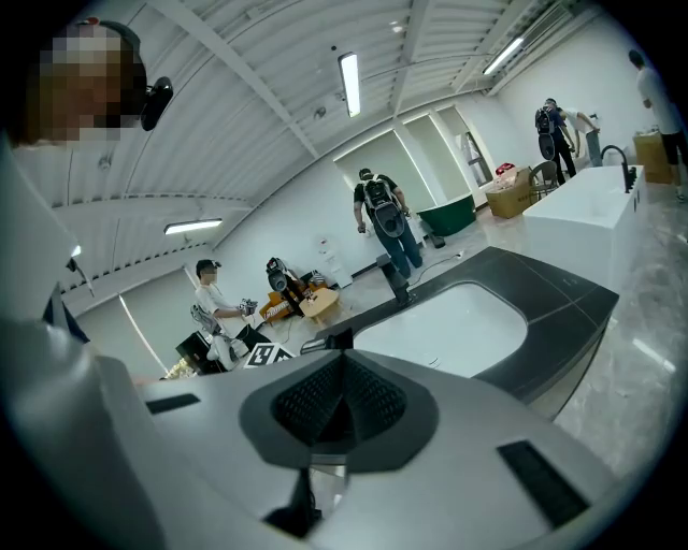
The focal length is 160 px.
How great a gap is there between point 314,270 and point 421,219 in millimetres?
2704

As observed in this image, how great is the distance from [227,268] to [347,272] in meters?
3.347

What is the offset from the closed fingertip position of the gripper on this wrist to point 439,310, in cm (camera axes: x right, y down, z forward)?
(29.6, 6.9, 33.4)

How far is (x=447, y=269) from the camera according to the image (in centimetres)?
196.1

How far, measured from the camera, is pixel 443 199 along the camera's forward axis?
10.597ft

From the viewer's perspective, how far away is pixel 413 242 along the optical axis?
2365mm

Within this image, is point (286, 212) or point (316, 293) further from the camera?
point (286, 212)

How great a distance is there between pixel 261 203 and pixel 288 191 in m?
0.734

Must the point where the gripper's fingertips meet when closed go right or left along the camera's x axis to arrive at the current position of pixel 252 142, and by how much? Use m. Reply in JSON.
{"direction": "left", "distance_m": 1.327}

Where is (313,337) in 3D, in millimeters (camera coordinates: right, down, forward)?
(-454, 1011, 2300)

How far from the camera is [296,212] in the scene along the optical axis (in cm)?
351.3

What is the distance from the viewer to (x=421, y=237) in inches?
119.37

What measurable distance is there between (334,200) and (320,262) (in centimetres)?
146.9

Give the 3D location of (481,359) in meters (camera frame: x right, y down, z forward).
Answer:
(0.275, 0.178, 0.241)

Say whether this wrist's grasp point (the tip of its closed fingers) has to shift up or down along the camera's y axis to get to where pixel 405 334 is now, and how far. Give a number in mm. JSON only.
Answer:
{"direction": "down", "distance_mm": 137}

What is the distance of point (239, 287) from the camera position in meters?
4.067

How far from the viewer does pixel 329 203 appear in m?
3.443

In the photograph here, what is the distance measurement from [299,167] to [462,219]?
354.0 centimetres

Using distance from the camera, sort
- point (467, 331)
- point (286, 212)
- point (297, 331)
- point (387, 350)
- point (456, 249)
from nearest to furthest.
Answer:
1. point (467, 331)
2. point (387, 350)
3. point (456, 249)
4. point (297, 331)
5. point (286, 212)

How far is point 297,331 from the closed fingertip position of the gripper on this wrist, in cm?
301.3

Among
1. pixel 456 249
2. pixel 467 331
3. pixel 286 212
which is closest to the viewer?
pixel 467 331

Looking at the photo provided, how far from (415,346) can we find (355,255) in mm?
3380

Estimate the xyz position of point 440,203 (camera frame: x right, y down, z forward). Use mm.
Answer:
(2235, -1557, 3262)

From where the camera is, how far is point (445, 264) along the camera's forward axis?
6.835ft

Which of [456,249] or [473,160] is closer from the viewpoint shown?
[456,249]

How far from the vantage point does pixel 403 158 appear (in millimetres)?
3125
